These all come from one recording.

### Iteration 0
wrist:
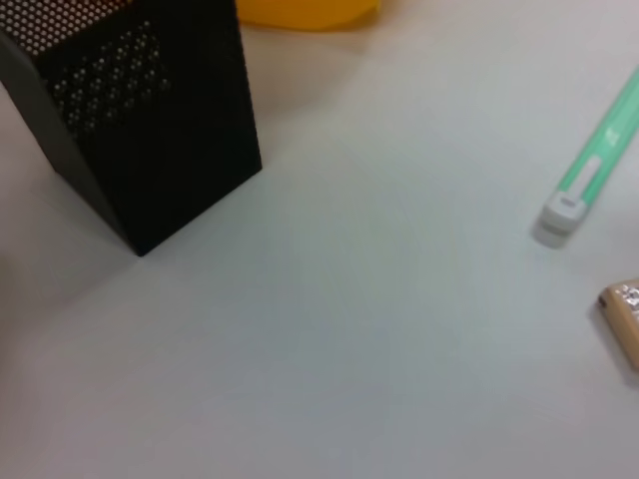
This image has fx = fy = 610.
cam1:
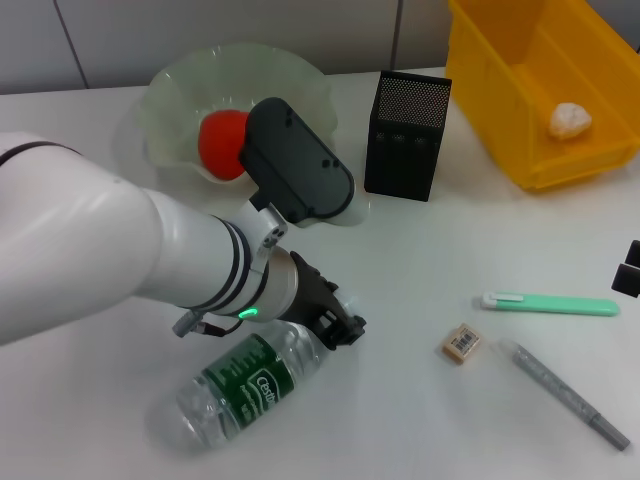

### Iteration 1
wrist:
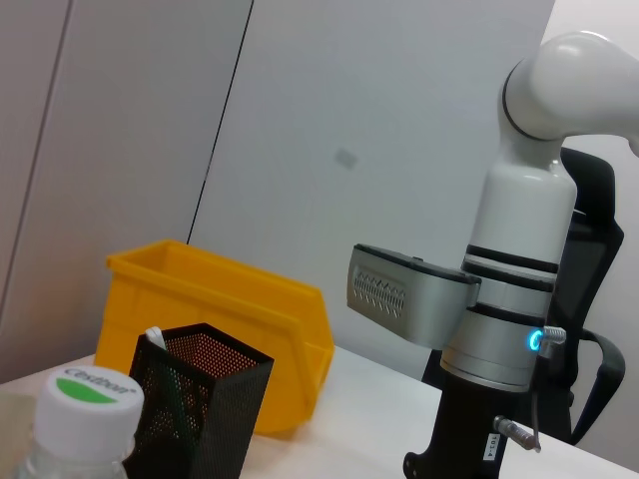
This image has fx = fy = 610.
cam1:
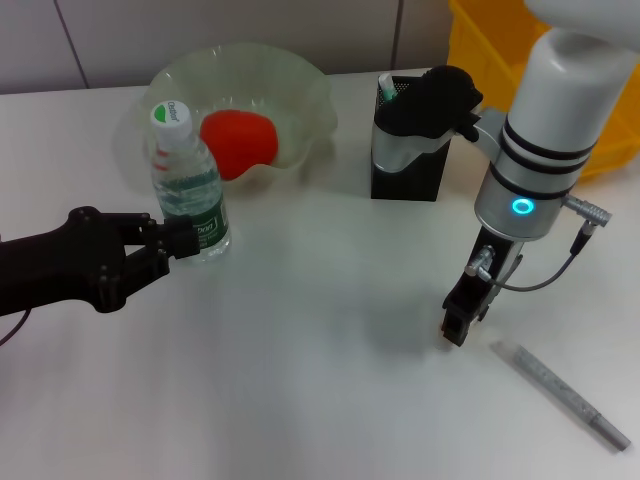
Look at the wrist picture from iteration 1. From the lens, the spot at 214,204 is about 0.92 meters away.
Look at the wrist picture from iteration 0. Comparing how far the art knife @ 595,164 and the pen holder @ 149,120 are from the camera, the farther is the art knife.
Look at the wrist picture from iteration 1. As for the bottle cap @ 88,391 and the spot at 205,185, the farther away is the spot at 205,185.
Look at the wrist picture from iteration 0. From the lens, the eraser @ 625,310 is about 0.23 meters away.
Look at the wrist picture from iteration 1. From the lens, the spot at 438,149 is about 0.84 meters away.
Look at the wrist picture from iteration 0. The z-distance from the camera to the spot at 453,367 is 0.23 meters.
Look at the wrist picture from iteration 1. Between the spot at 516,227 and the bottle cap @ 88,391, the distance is 0.32 meters.
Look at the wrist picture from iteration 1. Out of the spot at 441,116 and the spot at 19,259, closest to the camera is the spot at 19,259.
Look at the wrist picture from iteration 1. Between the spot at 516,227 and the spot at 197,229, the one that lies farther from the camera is the spot at 197,229.
